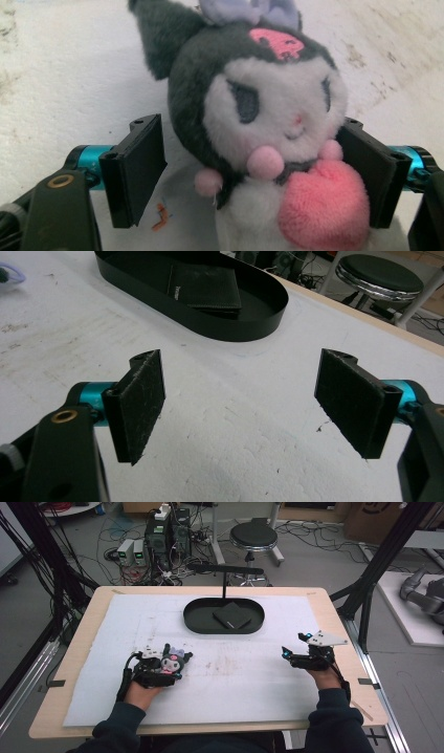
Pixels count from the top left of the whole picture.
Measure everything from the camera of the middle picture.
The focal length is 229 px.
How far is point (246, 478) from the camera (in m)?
0.162
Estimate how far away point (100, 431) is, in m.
0.171
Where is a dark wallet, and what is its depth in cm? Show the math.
Pixel: (204, 287)
Edges: (170, 285), (238, 290)
Apparent span = sqrt((238 - 170)**2 + (290 - 285)**2) = 68 px
Real span ~ 9.1 cm
Depth = focal length * real span / apparent span = 229 * 9.1 / 68 = 30.6 cm
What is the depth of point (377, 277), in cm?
82.8
